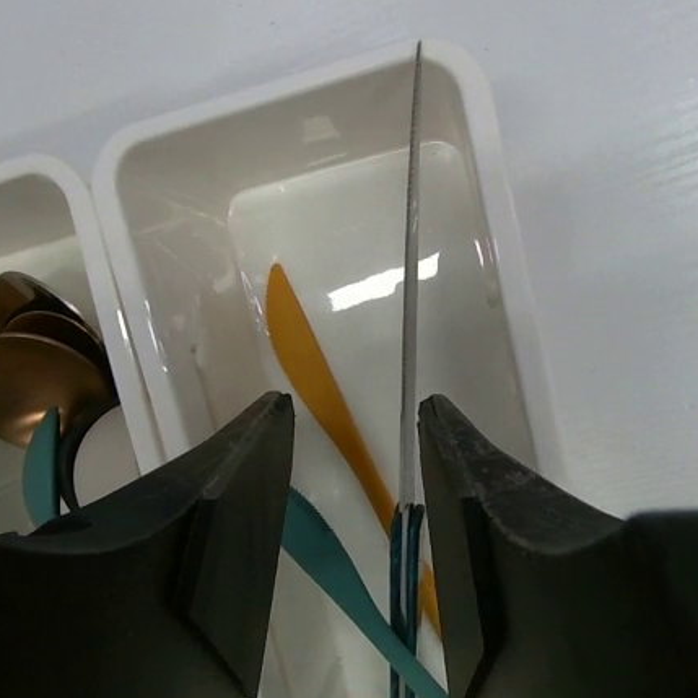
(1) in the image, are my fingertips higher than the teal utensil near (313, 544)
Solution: Yes
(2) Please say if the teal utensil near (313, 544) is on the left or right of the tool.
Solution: Left
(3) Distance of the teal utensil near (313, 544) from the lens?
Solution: 17.4 cm
